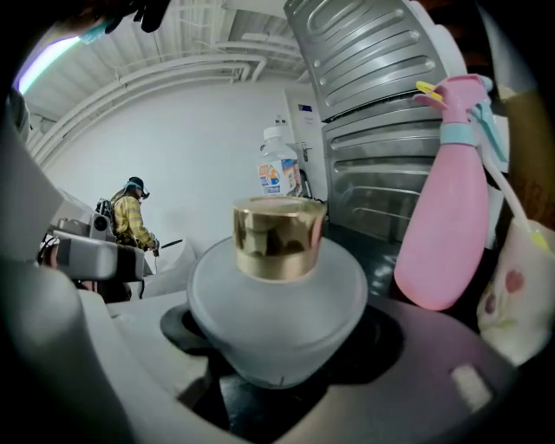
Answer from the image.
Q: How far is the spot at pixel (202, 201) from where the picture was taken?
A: 64.1 in
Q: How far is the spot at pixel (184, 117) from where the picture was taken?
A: 48.8 in
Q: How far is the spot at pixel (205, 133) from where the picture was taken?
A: 56.1 in
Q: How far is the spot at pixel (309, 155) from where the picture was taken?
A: 84.4 in
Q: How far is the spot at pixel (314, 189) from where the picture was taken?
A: 91.5 in
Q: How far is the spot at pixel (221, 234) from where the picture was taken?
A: 72.4 in
